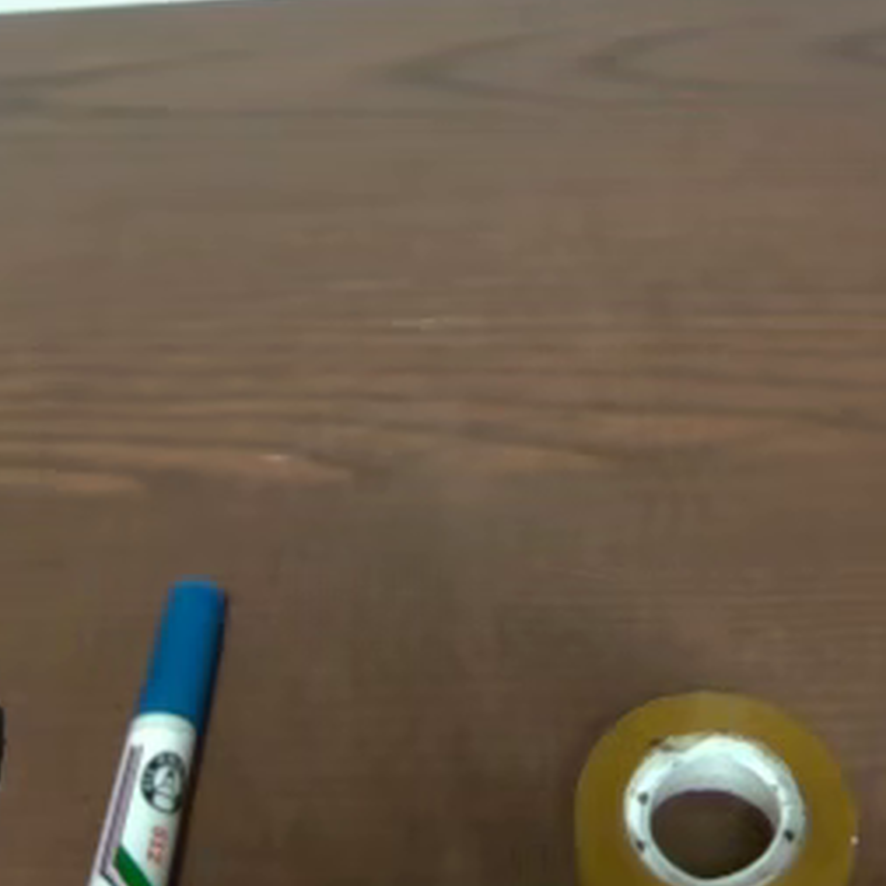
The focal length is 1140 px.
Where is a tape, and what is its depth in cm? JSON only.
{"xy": [702, 740], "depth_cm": 23.8}
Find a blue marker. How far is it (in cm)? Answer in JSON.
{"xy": [190, 614], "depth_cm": 27.9}
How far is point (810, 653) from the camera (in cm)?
27.7
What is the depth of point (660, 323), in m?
0.377
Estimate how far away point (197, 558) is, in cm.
31.1
